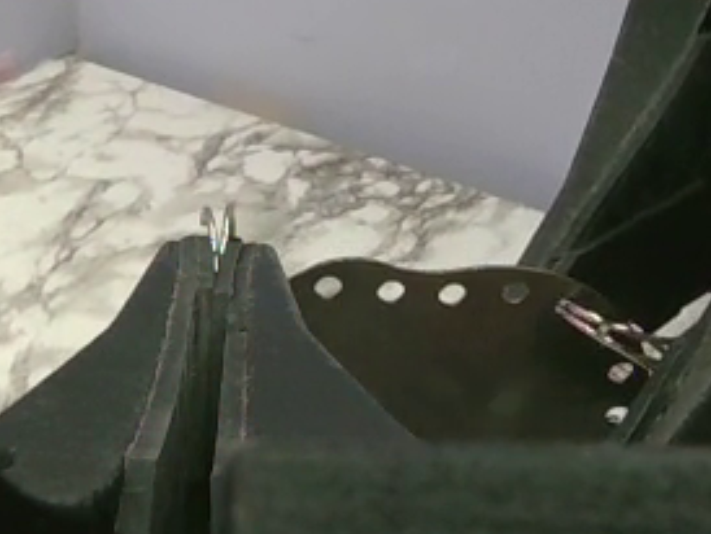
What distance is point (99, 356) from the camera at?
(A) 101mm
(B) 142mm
(A)
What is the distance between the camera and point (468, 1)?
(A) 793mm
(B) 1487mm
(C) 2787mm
(A)
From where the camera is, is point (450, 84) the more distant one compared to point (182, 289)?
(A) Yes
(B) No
(A)
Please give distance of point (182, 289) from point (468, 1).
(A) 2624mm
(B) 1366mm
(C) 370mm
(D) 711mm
(D)
